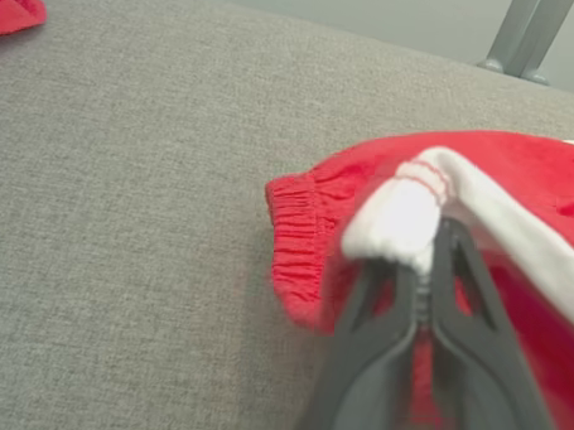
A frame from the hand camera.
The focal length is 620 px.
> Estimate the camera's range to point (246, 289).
About 0.251 metres from the camera.
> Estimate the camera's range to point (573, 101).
About 0.447 metres from the camera.
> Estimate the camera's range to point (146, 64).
About 0.348 metres from the camera.
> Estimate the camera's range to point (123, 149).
About 0.294 metres from the camera.
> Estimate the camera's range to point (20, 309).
About 0.231 metres from the camera.
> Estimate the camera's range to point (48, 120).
About 0.301 metres from the camera.
